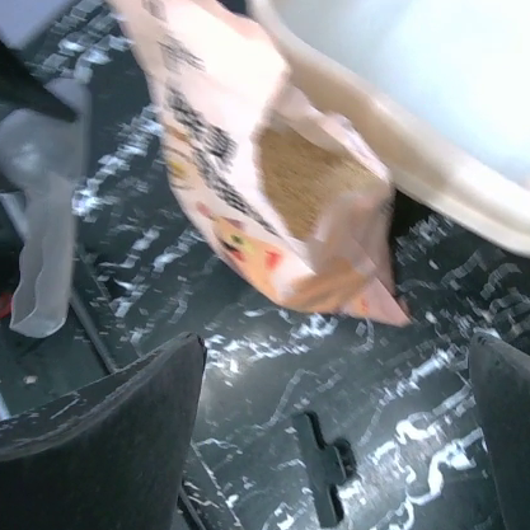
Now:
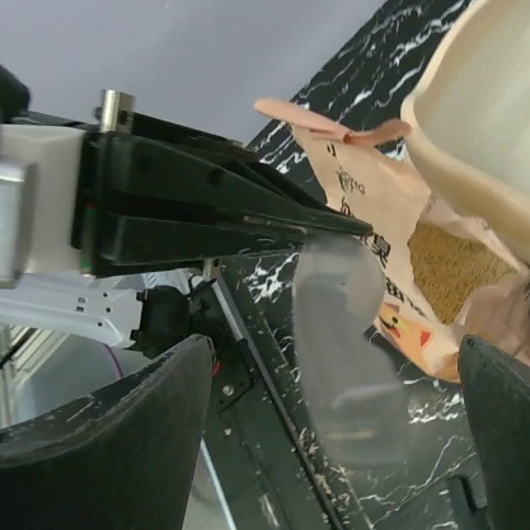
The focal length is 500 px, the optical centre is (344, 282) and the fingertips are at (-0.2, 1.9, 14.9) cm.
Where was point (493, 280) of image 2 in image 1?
[353, 191]
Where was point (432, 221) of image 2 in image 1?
[285, 116]
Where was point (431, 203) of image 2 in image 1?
[284, 88]
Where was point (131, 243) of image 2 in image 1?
out of view
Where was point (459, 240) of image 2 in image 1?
[315, 146]
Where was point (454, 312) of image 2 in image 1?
[308, 226]
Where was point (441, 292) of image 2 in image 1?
[293, 204]
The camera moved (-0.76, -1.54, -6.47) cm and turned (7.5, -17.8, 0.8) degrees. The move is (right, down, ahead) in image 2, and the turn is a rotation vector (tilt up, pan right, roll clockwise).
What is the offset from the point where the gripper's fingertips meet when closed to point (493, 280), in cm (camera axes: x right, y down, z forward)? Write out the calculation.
In image 1: (353, 191)
Lens distortion: small
With the camera's turn undone = (353, 191) rotated by (-7.5, 17.8, -0.8) degrees = (512, 254)
Shift in y = 254 - 280 = -26 px
Pixels from centre = 254 - 282 = -28 px
Depth = (focal length * move down - pixels from centre * move ahead) / shift = (500 * (-1.54) - (-28) * (-6.47)) / (-26) = (-770 - 181.16) / (-26) = -951.16 / (-26) = 36.6 cm
Right of the camera = (x - centre x) * depth / focal length = (493 - 344) * 36.6 / 500 = 10.9 cm
Down from the camera = (y - centre y) * depth / focal length = (280 - 282) * 36.6 / 500 = -0.1 cm
Offset = (right, down, depth) - fingertips = (10.9, -0.1, 36.6) - (-0.2, 1.9, 14.9) = (11.1, -2.0, 21.7) cm
Is that point where the fingertips would close? no
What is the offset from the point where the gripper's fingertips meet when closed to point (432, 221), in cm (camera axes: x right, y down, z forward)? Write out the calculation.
In image 1: (285, 116)
Lens distortion: small
With the camera's turn undone = (285, 116) rotated by (-7.5, 17.8, -0.8) degrees = (440, 185)
Shift in y = 185 - 221 = -36 px
Pixels from centre = 185 - 282 = -97 px
Depth = (focal length * move down - pixels from centre * move ahead) / shift = (500 * (-1.54) - (-97) * (-6.47)) / (-36) = (-770 - 627.59) / (-36) = -1397.59 / (-36) = 38.8 cm
Right of the camera = (x - centre x) * depth / focal length = (432 - 344) * 38.8 / 500 = 6.8 cm
Down from the camera = (y - centre y) * depth / focal length = (221 - 282) * 38.8 / 500 = -4.7 cm
Offset = (right, down, depth) - fingertips = (6.8, -4.7, 38.8) - (-0.2, 1.9, 14.9) = (7.0, -6.6, 23.9) cm
Is that point where the fingertips would close? no
